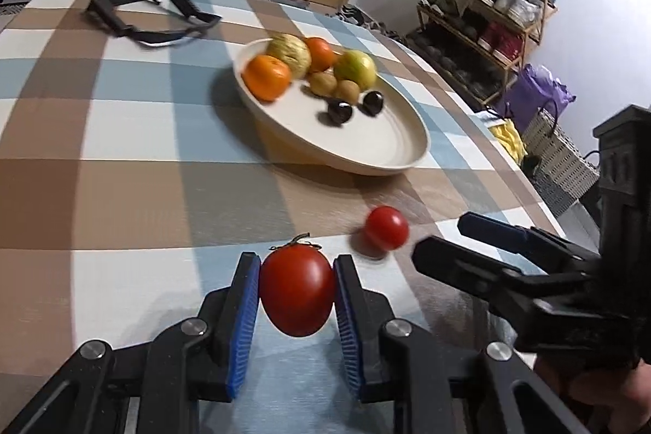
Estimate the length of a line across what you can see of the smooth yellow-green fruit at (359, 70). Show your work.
Actual size ≈ 4.6 cm
Edges: (337, 60), (376, 78)
Apparent size = √((376 - 337)² + (78 - 60)²) = 43 px
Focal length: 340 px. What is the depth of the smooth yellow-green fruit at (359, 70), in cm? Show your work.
Distance from the camera = focal length × actual size / apparent size = 340 × 4.6 / 43 = 36.4 cm
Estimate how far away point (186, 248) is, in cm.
17.3
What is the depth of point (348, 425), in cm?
13.2
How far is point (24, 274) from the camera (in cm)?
12.1
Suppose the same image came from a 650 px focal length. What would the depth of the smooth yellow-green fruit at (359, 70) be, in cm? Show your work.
Distance from the camera = focal length × actual size / apparent size = 650 × 4.6 / 43 = 69.5 cm
